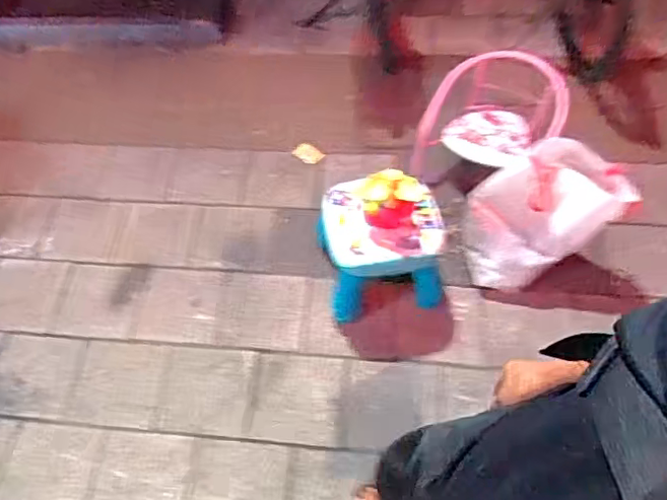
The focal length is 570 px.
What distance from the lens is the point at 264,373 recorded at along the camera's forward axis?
1526 millimetres

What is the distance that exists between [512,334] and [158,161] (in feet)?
3.890

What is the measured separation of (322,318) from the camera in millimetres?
1591

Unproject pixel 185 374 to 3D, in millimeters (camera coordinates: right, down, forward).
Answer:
(-402, 339, 1510)

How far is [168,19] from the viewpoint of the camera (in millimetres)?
2205

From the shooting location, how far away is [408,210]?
1.446 metres

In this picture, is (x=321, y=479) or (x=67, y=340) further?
(x=67, y=340)

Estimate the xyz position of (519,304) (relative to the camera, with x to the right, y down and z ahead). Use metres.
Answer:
(0.505, 0.151, 1.605)

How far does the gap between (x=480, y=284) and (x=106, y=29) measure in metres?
1.609

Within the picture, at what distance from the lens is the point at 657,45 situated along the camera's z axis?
196.4 cm

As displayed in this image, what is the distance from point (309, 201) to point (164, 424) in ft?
3.013

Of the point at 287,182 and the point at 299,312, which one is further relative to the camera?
the point at 287,182

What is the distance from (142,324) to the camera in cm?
157.9

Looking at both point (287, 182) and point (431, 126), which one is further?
point (287, 182)

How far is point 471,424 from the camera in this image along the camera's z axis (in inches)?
29.36

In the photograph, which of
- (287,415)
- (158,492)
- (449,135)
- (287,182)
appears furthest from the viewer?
(287,182)

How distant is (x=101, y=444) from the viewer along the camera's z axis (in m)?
1.401

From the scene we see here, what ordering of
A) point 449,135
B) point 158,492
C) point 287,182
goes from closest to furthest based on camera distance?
1. point 158,492
2. point 449,135
3. point 287,182

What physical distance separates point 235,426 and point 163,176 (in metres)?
0.850

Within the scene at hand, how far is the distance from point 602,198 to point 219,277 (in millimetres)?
1046

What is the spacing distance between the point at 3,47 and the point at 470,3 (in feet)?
5.823

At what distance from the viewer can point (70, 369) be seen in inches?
59.58

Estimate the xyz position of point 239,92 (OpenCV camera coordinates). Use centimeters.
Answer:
(-35.7, -59.1, 213.3)
